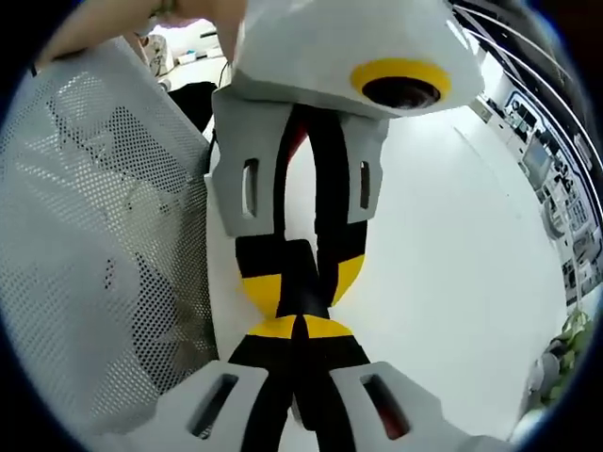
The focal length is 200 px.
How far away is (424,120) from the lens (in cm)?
34.2

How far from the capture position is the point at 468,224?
206 mm

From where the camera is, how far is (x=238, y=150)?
0.07 m

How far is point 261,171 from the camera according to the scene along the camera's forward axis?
76mm

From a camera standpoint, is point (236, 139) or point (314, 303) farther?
point (314, 303)

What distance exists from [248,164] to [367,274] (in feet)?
0.45

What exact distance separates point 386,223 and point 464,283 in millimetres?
125

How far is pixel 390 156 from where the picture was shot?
9.64 inches

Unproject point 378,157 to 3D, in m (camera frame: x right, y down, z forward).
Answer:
(0.042, -0.036, 0.096)

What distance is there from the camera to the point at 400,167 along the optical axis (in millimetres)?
237

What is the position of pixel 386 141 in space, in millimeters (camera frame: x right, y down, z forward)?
(134, -129, 263)

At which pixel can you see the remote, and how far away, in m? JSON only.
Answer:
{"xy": [294, 268], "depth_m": 0.134}

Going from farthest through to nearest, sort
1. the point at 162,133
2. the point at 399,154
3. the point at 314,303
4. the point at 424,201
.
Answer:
the point at 399,154
the point at 424,201
the point at 162,133
the point at 314,303

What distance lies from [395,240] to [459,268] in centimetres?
9.8

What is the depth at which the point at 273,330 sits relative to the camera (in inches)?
3.40

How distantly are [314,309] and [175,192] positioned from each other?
159 millimetres

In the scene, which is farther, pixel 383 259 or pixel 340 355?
pixel 383 259

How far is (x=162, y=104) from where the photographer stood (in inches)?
5.27
